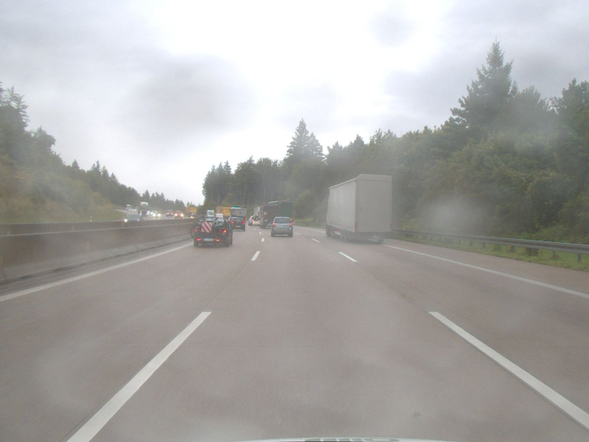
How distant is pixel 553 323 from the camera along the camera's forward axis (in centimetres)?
884

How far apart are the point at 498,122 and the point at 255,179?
110 ft

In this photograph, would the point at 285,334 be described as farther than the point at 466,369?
Yes

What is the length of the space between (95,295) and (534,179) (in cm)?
3131

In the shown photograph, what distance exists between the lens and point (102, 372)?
6.15 metres

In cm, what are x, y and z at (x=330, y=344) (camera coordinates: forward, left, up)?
(748, -46, -149)

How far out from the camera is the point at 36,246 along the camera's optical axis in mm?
15265

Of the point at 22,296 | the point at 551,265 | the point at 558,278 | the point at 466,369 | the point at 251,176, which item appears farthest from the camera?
the point at 251,176

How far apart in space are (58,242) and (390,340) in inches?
396

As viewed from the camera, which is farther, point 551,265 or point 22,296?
point 551,265

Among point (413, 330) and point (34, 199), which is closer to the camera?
point (413, 330)

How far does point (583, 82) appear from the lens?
53434mm

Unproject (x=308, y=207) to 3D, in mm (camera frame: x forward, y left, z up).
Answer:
(36599, -858, 821)

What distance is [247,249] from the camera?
28.8 m

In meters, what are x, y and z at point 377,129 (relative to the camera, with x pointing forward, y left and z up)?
(36.13, -5.09, 5.32)

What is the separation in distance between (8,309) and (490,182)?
37353mm

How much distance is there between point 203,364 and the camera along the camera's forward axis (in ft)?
21.1

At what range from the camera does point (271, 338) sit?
7.85 metres

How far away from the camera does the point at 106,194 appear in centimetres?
1498

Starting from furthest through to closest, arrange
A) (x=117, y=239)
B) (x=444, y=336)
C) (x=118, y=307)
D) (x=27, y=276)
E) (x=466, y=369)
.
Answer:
(x=117, y=239) > (x=27, y=276) > (x=118, y=307) > (x=444, y=336) > (x=466, y=369)

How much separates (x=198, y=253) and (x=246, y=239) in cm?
239

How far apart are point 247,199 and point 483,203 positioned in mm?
22797

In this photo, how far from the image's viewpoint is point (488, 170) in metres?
40.6
